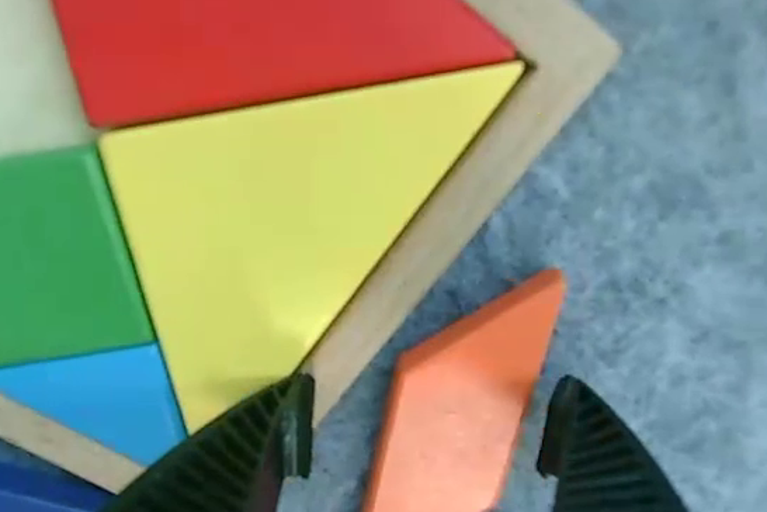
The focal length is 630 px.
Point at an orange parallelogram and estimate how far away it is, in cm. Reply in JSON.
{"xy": [460, 418], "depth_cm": 11.7}
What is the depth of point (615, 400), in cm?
11.8
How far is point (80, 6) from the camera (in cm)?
9.1
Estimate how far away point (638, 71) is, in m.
0.098
